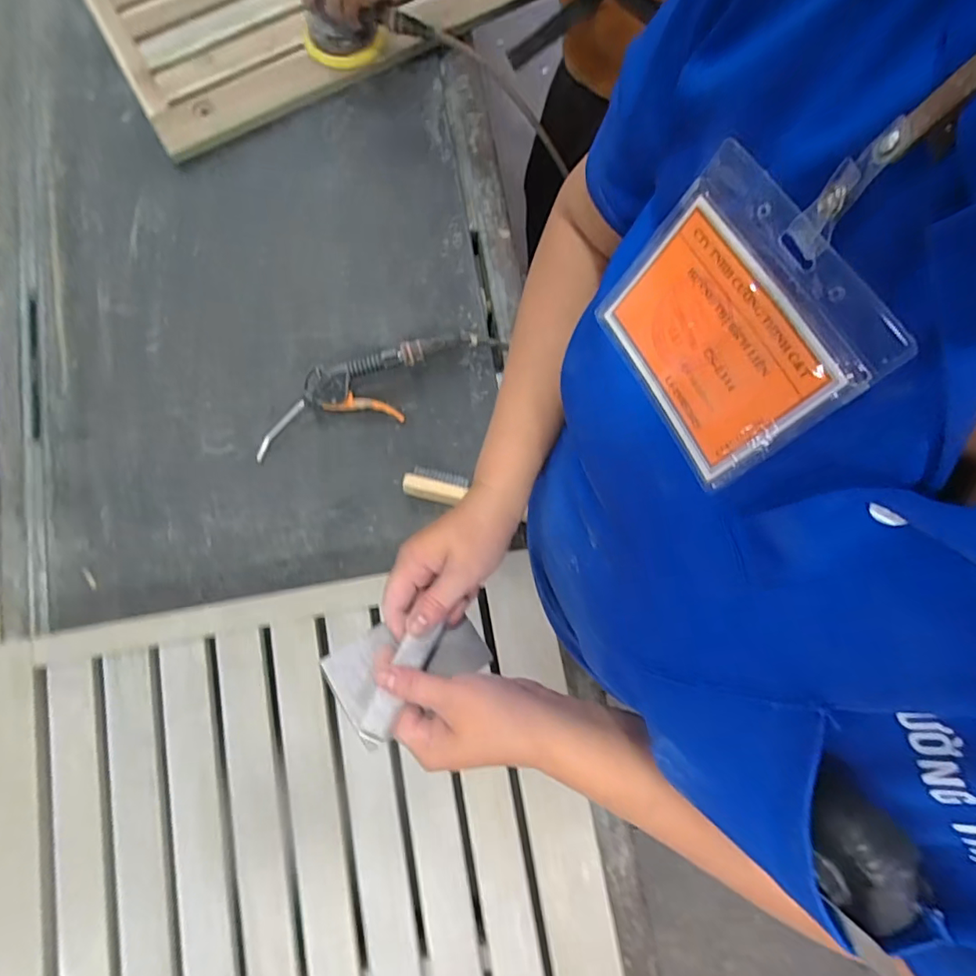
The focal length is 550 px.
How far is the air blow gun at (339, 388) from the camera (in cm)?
69.2
